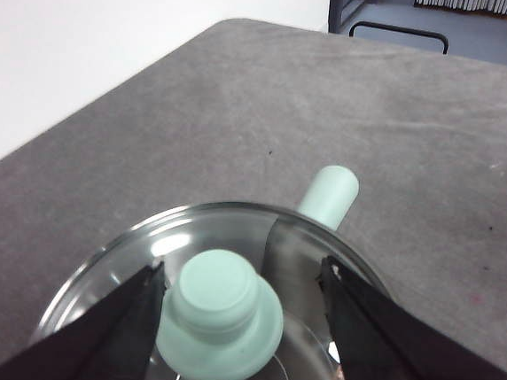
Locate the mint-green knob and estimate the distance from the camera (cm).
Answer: 219,311, 13.5 centimetres
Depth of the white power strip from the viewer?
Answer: Not in frame
